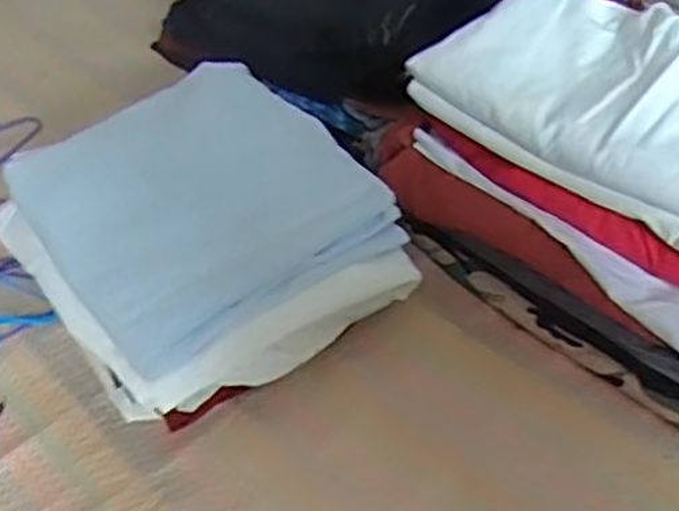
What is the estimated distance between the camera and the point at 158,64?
1.245 metres

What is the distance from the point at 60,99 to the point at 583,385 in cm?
82.3

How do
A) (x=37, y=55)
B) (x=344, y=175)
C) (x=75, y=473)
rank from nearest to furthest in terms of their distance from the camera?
(x=75, y=473), (x=344, y=175), (x=37, y=55)

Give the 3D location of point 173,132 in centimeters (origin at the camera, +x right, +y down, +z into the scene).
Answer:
(-16.7, -12.3, 77.8)

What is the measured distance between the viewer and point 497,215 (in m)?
0.794

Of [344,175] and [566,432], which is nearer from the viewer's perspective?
[566,432]

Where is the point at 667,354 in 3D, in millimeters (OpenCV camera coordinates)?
(293, 88, 693)

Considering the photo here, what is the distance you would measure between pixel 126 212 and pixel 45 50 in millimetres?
543

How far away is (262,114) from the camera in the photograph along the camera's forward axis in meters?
0.811

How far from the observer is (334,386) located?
2.475 feet

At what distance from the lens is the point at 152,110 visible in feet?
2.575

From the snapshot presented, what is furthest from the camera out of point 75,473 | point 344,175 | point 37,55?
point 37,55

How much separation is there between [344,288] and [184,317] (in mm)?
155

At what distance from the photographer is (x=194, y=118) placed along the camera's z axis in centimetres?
78.9

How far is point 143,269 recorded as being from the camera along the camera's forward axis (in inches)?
28.26

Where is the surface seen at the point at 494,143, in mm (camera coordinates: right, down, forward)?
(156, -112, 777)

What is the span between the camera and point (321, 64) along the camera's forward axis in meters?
1.007

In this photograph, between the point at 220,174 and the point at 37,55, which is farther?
the point at 37,55

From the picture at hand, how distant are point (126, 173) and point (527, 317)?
0.426 meters

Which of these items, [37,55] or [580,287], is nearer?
[580,287]

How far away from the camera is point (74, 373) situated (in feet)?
2.554

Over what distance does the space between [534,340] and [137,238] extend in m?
0.403

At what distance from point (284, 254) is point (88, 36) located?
2.300 ft
